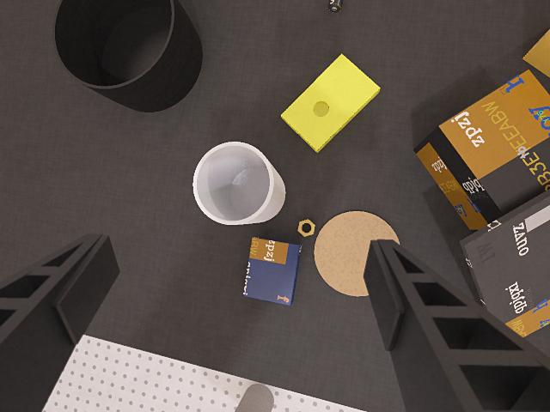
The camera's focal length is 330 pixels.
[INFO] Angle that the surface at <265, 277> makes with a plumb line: 90 degrees
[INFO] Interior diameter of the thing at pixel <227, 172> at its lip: 6.3 centimeters
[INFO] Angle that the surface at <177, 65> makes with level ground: 89 degrees
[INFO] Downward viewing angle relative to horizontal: 79 degrees
